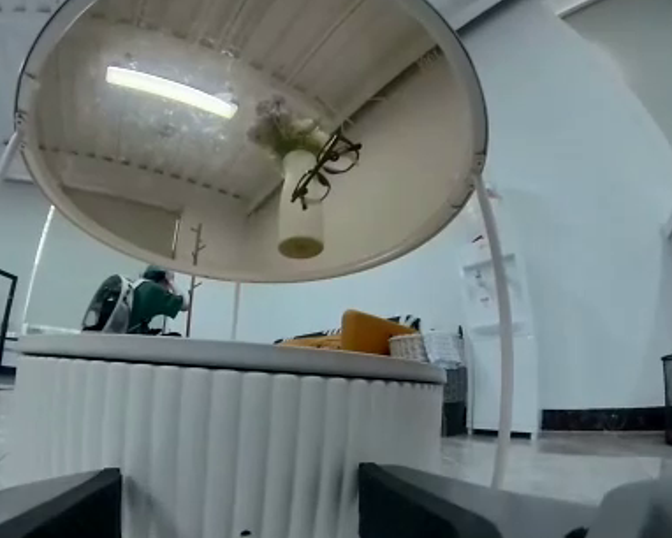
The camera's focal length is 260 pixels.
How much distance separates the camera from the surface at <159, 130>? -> about 22.5 cm
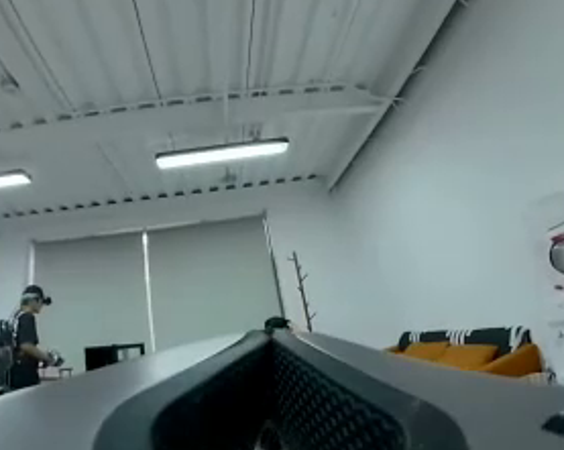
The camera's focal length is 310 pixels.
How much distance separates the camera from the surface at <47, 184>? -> about 303.2 cm
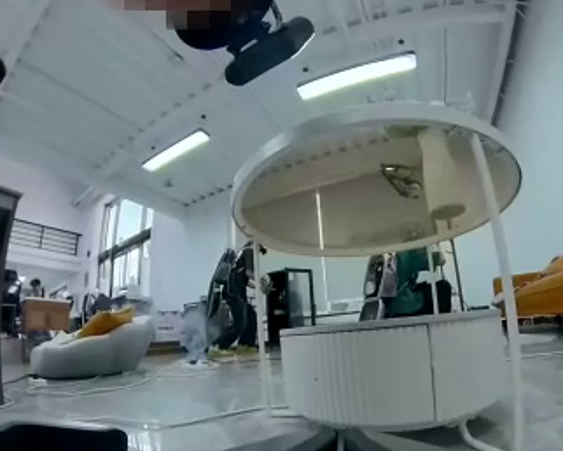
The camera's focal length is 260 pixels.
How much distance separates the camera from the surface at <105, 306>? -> about 435.0 cm
